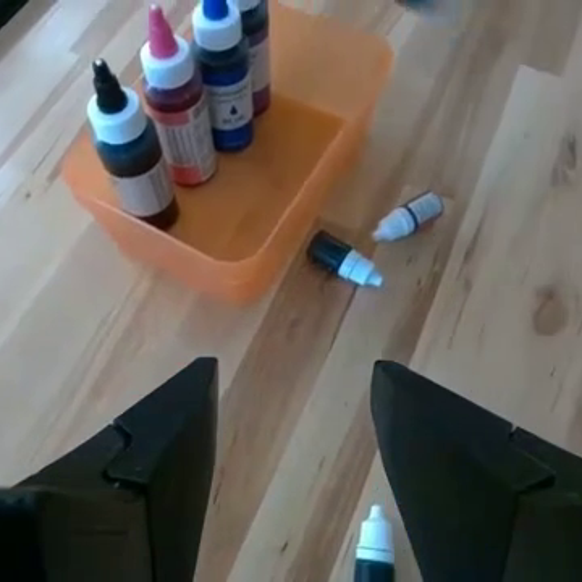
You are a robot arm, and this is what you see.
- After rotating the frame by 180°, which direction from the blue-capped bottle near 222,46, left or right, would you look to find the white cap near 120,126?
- Right.
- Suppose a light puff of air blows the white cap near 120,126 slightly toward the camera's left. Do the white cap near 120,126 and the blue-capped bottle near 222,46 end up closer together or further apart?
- Further apart.
